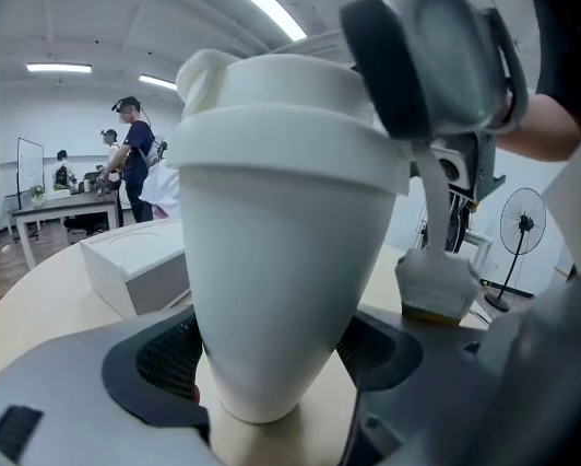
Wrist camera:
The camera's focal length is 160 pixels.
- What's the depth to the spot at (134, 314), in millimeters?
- About 129 millimeters.
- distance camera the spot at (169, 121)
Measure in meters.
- About 3.361 meters.
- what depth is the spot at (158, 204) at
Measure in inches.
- About 31.5 inches.
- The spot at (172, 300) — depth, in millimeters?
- About 181 millimeters.
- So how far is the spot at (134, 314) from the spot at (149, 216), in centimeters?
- About 100.5 centimeters.
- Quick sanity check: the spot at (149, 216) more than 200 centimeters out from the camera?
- No.
